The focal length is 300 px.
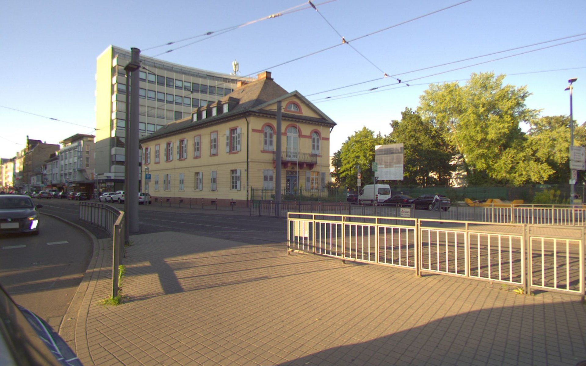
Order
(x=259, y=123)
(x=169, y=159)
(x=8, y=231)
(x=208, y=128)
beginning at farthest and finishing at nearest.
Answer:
(x=169, y=159)
(x=208, y=128)
(x=259, y=123)
(x=8, y=231)

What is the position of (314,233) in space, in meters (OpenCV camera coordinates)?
(0.91, 1.77, 10.78)

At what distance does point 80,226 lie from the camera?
13495 mm

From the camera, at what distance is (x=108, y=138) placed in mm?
56141

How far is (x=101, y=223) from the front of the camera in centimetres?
1155

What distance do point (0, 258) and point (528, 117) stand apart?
210ft

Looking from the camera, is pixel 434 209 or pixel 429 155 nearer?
pixel 434 209

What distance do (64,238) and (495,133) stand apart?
52.9 m

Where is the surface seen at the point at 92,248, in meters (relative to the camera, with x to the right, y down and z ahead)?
(-5.35, 1.76, 8.30)

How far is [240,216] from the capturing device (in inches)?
808

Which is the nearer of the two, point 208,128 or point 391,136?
point 208,128

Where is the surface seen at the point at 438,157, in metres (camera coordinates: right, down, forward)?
(26.04, -4.09, 52.77)

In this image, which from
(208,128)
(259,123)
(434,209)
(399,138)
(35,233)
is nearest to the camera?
(35,233)

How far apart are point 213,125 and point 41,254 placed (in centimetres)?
2622

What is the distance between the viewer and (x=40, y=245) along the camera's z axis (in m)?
9.20

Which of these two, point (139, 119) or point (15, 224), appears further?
point (139, 119)

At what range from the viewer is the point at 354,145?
77704mm

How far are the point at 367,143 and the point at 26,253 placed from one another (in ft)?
231

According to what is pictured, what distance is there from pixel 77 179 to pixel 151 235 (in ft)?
250

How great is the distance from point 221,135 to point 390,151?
31.9 metres

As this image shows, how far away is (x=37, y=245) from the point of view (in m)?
9.24

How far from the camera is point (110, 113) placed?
5647 centimetres

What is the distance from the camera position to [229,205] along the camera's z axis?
30834 mm
